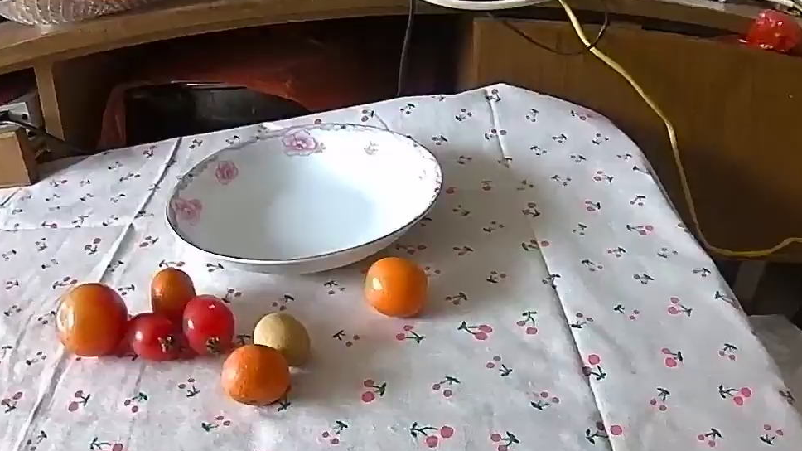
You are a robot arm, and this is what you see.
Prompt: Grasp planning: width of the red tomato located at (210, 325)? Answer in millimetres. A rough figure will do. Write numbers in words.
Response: Twenty-eight millimetres.

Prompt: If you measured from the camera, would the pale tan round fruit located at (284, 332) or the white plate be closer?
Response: The pale tan round fruit.

